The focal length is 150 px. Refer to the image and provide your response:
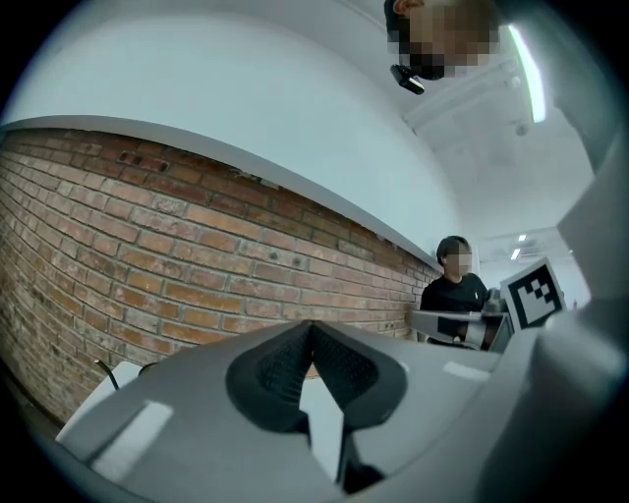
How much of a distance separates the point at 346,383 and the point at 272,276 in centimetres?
42.1

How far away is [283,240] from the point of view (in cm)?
49.4

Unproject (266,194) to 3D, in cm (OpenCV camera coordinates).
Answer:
(-16.1, -19.4, 47.9)

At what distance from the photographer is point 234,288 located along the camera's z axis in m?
0.399

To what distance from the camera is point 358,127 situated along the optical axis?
582 millimetres

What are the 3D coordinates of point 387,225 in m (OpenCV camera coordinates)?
(0.313, -0.107, 0.590)

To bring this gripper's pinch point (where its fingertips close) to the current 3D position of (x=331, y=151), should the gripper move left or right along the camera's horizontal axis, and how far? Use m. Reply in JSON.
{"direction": "right", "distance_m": 0.054}

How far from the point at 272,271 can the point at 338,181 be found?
36.6 centimetres

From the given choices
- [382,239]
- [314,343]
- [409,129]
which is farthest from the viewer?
[409,129]

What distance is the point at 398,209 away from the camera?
64.9cm

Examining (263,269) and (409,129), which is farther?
(409,129)

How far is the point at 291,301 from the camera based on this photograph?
48.3 centimetres

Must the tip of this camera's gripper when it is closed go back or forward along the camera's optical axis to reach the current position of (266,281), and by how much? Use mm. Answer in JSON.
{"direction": "forward", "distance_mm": 340}

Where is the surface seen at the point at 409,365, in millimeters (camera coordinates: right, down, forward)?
(39, 47, 45)

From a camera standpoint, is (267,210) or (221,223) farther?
(267,210)

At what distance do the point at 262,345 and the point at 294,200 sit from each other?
1.705 ft

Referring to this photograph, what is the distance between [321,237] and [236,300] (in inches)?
14.57

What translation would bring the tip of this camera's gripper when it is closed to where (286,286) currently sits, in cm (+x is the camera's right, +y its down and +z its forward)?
(-9.9, 6.5, 37.0)

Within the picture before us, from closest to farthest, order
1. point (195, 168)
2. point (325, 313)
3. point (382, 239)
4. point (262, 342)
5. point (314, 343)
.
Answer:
point (262, 342), point (314, 343), point (195, 168), point (325, 313), point (382, 239)

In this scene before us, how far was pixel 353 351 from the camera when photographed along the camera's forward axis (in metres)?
0.066

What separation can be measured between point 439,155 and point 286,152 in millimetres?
2377

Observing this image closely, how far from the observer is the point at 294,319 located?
478 millimetres

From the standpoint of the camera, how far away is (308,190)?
1.523 feet

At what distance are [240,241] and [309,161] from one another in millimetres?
319

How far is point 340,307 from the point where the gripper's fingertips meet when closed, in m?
0.515

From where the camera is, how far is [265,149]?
0.345 metres
